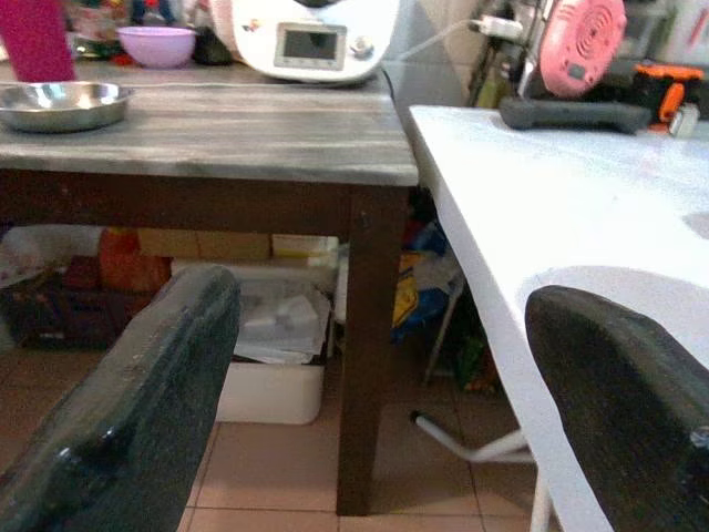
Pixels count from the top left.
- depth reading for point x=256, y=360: 0.891 m.
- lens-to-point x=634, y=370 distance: 0.069 m.
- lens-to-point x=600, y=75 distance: 0.686 m.
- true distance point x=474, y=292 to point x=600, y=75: 0.560 m.
